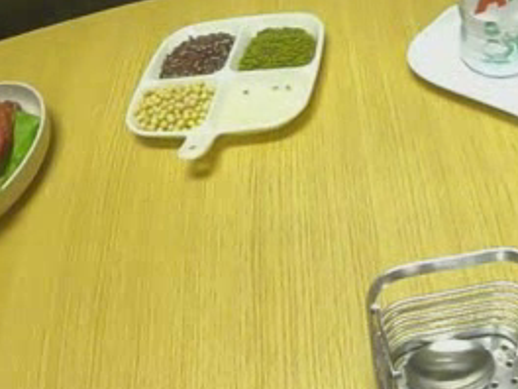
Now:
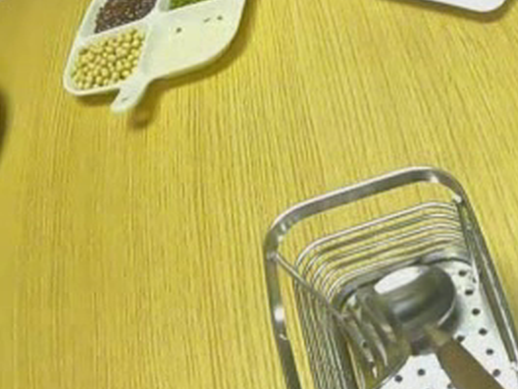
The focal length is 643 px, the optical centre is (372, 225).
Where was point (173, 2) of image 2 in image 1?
[243, 64]
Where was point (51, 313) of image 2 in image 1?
[88, 336]
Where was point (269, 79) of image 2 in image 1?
[332, 153]
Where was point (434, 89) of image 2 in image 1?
[486, 184]
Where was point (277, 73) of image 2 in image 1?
[340, 149]
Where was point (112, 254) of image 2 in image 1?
[161, 290]
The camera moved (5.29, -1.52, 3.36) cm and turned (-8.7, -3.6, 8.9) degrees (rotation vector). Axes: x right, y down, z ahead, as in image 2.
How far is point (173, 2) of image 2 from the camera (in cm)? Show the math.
Same point in image 1: (243, 64)
Lens distortion: too large to triangulate
Depth ≈ 47.0 cm
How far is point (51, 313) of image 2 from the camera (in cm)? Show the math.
Same point in image 1: (88, 336)
Lens distortion: too large to triangulate
Depth ≈ 35.9 cm
